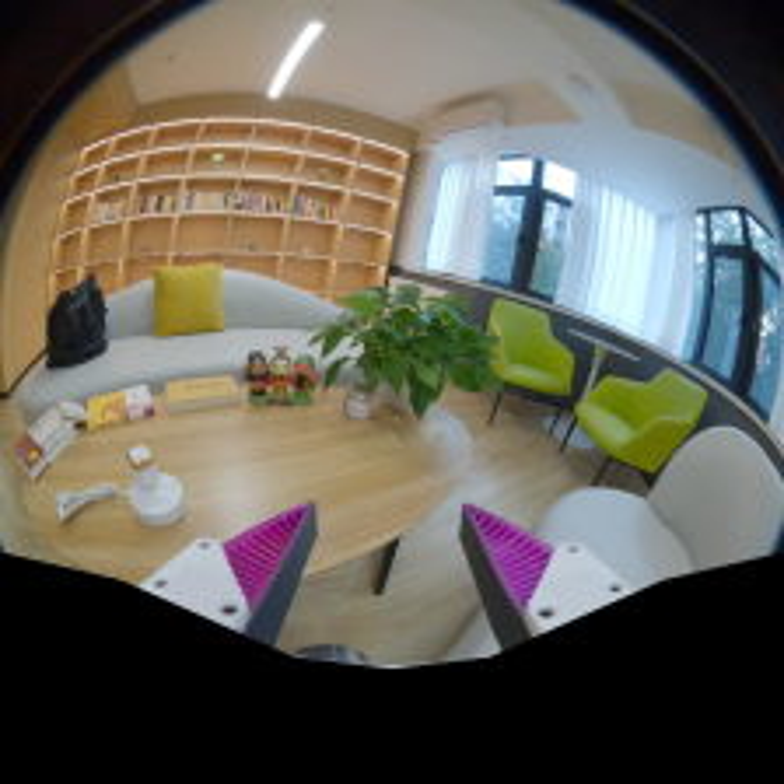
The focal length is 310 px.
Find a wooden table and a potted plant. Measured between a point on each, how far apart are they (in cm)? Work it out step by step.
Wooden table: at (281, 474), depth ≈ 51.6 cm
Potted plant: at (407, 344), depth ≈ 67.9 cm
Difference across the image ≈ 34.6 cm
Depth difference = 67.9 - 51.6 = 16.3 cm
Straight-line distance = √(difference across the image² + depth difference²) = √(34.6² + 16.3²) = 38.2 cm
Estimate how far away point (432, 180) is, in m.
2.814
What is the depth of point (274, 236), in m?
2.599
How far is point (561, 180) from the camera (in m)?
2.184
